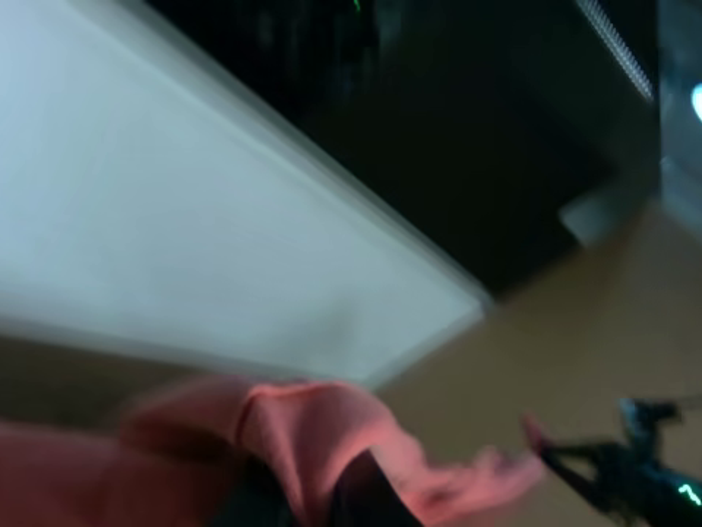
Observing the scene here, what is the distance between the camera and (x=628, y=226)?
1.050 m

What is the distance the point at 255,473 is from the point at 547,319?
107.8 cm

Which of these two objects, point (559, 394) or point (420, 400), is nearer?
point (559, 394)

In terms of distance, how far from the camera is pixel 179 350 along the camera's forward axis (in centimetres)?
73.1

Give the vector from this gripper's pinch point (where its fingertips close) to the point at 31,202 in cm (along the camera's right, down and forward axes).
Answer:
(-29.1, -9.1, 32.5)

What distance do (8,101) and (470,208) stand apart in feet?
2.241

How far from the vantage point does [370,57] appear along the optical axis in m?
0.543

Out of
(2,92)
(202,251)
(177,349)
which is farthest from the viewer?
(177,349)

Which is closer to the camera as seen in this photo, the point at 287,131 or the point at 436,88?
the point at 287,131

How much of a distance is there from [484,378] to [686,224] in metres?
0.507

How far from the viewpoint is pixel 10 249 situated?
449mm

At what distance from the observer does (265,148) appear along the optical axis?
505 millimetres

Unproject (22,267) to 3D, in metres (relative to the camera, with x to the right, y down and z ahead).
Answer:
(-0.348, 0.004, 0.472)

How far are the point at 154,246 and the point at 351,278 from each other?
0.342m

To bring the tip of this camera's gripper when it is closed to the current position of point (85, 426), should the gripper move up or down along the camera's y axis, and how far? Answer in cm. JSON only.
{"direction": "down", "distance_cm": 15.6}

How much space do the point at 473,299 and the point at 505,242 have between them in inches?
6.29

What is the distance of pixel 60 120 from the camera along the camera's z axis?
14.77 inches

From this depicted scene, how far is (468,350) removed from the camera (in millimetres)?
1104

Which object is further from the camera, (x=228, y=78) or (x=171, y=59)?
(x=228, y=78)

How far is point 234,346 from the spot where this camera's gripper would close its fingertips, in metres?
0.733

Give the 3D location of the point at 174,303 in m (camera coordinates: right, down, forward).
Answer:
(-0.242, 0.055, 0.633)

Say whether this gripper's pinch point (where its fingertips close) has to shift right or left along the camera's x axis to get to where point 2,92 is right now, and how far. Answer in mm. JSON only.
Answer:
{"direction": "left", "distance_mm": 258}

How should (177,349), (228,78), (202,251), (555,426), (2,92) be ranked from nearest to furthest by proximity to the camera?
(2,92) → (228,78) → (202,251) → (177,349) → (555,426)

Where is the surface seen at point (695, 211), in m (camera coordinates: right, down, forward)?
(0.702, -0.106, 1.028)

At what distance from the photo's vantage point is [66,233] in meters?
0.463

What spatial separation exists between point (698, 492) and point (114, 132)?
0.623m

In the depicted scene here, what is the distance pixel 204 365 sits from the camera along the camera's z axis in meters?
0.762
